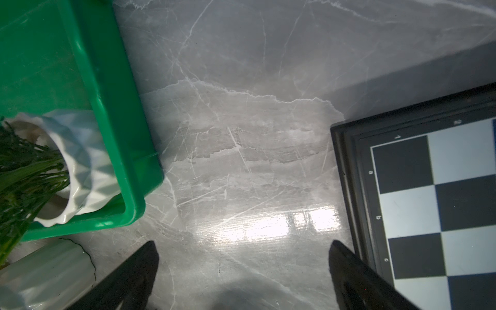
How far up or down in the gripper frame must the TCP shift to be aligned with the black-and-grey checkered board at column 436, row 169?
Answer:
up 22 mm
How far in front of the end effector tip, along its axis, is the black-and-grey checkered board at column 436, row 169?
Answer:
44 mm
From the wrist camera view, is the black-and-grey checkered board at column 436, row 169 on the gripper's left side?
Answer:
no
